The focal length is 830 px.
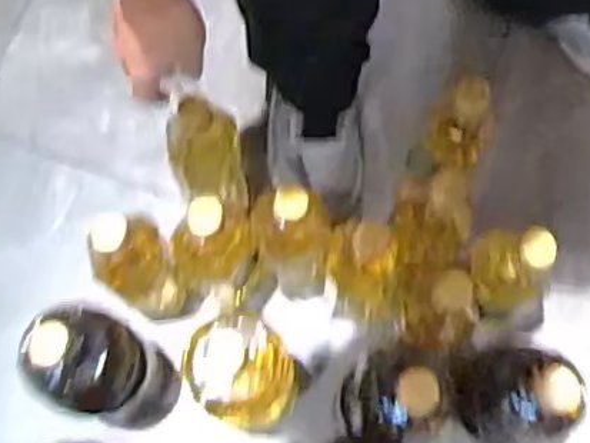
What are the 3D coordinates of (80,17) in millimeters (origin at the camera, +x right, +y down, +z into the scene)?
(-280, -266, 1087)

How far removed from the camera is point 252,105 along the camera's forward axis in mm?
1062

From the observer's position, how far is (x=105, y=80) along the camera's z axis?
3.516 feet

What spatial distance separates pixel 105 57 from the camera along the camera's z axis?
1.08 meters

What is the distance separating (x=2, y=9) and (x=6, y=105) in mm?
136

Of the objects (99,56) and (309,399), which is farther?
(99,56)

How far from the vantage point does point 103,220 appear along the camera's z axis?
2.502 ft

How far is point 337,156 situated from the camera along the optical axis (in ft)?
3.32

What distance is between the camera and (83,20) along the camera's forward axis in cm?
108.6

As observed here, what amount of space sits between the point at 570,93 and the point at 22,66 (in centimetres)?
71.0

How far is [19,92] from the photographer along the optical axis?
1066mm

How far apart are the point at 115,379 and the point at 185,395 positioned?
0.28 metres

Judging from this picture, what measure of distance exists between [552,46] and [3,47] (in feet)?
2.34

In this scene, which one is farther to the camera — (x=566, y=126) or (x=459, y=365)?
(x=566, y=126)

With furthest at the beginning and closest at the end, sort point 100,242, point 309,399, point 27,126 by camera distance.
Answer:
point 27,126 → point 309,399 → point 100,242

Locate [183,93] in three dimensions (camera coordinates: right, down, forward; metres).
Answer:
(-0.104, -0.120, 0.778)

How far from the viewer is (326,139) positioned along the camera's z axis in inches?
39.61

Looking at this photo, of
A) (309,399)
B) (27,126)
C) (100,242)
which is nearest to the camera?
(100,242)

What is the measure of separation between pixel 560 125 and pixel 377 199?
0.864 feet

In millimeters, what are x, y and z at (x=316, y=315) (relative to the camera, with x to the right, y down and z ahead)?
(26, 113, 995)

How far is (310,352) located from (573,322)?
32.1cm

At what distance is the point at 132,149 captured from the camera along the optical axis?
1.03 m

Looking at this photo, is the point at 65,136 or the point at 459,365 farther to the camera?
the point at 65,136
